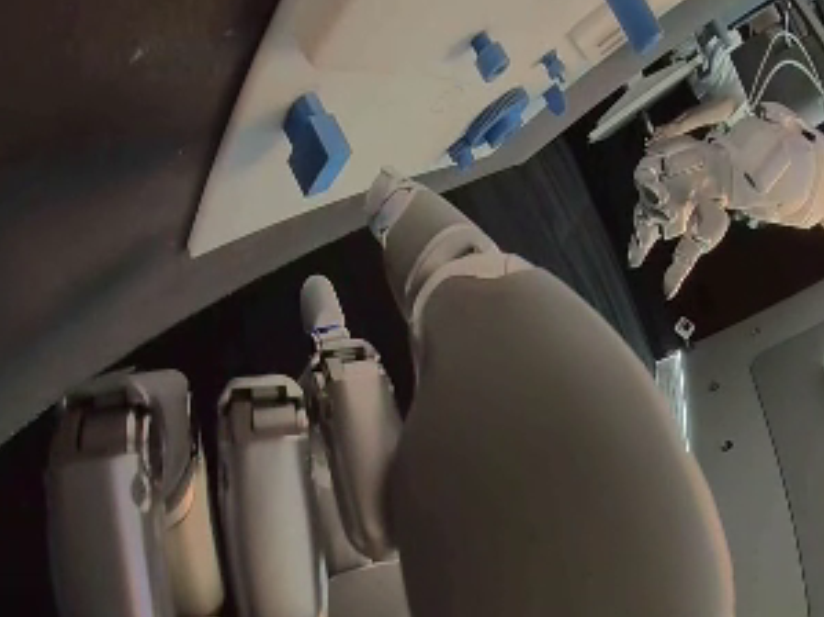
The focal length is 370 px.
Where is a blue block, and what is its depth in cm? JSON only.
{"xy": [321, 150], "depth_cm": 12.5}
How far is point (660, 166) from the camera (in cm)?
34.0
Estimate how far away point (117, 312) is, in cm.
15.8
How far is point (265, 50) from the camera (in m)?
0.096
